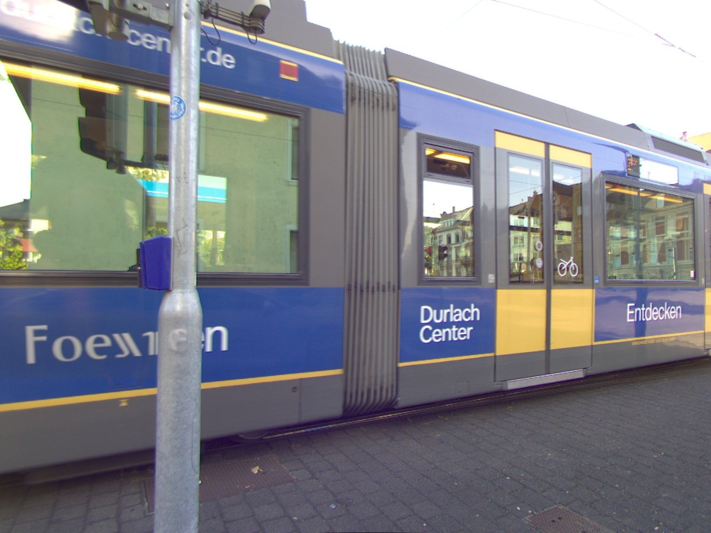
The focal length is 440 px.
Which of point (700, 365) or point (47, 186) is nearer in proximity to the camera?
point (47, 186)

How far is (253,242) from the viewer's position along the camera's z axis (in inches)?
120

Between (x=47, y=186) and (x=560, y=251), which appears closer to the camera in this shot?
(x=47, y=186)

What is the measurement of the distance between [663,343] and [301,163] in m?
5.36

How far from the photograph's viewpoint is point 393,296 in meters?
3.56

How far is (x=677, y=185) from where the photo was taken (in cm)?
593

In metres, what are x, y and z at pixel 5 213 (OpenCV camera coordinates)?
(-2.18, -0.31, 2.81)

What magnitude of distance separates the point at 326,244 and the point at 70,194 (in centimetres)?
172

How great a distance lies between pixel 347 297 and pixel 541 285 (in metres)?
2.28

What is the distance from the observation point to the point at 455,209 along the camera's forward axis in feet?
12.9

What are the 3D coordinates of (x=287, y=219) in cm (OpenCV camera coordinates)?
(-48, -33, 315)

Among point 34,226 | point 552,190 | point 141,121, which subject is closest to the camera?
point 141,121

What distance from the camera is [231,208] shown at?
2.91m

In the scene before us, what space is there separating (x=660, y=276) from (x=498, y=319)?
3.15 meters

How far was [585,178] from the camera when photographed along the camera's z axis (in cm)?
473

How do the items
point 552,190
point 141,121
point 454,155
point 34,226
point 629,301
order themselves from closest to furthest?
point 141,121
point 34,226
point 454,155
point 552,190
point 629,301

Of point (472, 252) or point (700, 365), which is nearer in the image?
point (472, 252)

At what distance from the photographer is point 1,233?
8.88ft

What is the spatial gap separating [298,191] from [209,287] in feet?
3.07

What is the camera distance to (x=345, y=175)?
11.5 ft

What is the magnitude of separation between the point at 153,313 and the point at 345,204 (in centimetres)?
158

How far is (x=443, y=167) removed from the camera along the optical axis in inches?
152

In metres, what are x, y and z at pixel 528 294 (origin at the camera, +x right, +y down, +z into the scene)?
(1.76, 0.27, 4.39)
